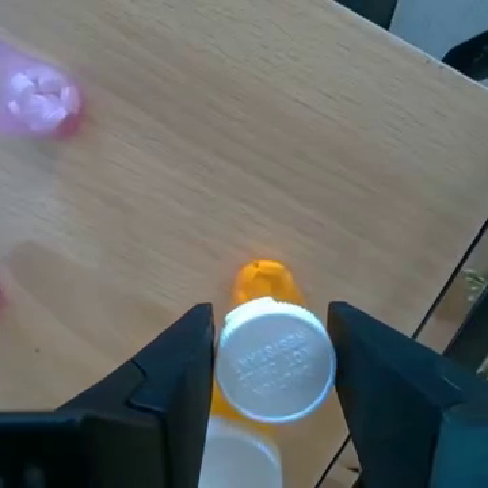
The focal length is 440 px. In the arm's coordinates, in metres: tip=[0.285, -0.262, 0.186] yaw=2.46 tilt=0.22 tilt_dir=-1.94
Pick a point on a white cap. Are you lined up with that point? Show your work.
White cap: pixel (274, 354)
Spot straight below the gripper: (278, 319)
Error right in the image ≈ -0.001 m
Error up in the image ≈ -0.002 m
Image right, in the arm's axes = (cos(yaw), sin(yaw)) = (cos(2.46), sin(2.46)) = (-0.777, 0.630)
Image up, in the arm's axes = (-sin(yaw), cos(yaw)) = (-0.630, -0.777)
Move = error right × image right + error up × image up = -0.001 × (-0.777, 0.630) + (-0.002) × (-0.630, -0.777) = (0.002, 0.001) m
New position = tip + move = (0.285, -0.262) + (0.002, 0.001) = (0.287, -0.261) m
Length of the move = √(0.002² + 0.001²) = 0.002 m
Lined up (within 0.02 m)? 0.002 < 0.02, so yes
